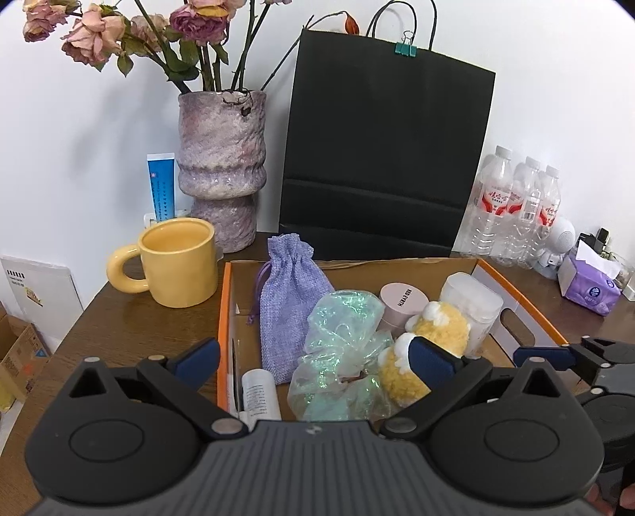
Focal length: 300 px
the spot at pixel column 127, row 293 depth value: 0.333 meters
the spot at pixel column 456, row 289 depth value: 0.276 meters
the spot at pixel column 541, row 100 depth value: 0.379 meters
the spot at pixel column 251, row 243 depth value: 0.468 meters
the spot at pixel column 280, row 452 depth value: 0.051 meters
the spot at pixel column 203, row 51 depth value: 0.264 meters
